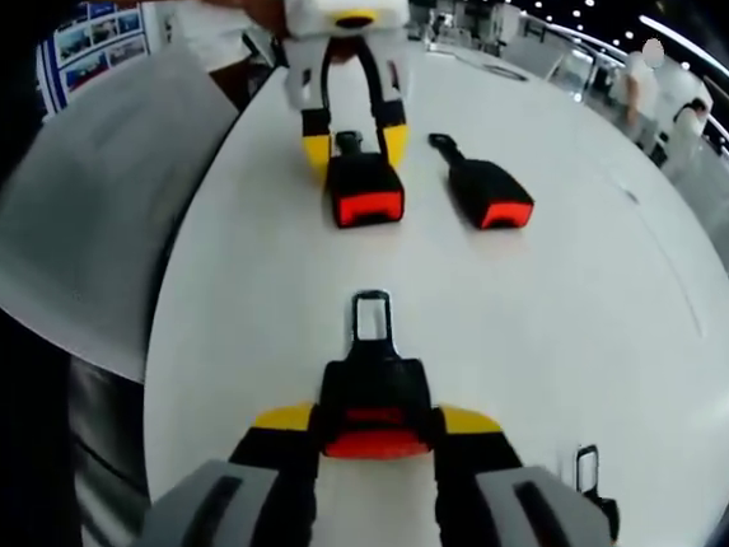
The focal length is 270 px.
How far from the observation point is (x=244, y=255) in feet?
0.592

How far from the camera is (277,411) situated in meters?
0.091

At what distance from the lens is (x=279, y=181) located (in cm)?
23.0

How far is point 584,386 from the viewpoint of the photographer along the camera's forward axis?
12.0cm

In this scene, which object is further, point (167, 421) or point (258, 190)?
point (258, 190)

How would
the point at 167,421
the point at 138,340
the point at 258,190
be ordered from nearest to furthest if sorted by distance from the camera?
1. the point at 167,421
2. the point at 138,340
3. the point at 258,190

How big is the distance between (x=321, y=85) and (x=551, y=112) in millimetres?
591

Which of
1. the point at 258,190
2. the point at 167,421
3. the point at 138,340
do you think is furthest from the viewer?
the point at 258,190

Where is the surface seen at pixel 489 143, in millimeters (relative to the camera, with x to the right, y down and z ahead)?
(153, -164, 281)

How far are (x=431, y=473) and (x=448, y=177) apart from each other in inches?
9.10

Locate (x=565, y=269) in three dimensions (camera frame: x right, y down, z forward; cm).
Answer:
(16.0, -0.6, 17.2)

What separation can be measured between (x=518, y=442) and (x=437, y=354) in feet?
0.234

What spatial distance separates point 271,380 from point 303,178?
0.574 feet

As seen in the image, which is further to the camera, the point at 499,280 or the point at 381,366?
the point at 499,280

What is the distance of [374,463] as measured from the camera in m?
0.107

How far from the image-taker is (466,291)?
0.530 feet

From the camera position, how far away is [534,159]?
0.883 feet

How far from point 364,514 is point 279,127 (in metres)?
0.389

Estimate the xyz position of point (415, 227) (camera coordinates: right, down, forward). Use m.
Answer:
(0.037, -0.034, 0.193)

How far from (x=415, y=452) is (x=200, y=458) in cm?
11.6

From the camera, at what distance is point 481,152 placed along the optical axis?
10.47 inches

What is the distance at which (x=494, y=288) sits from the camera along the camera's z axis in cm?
16.3

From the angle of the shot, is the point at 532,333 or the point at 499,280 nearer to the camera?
the point at 532,333
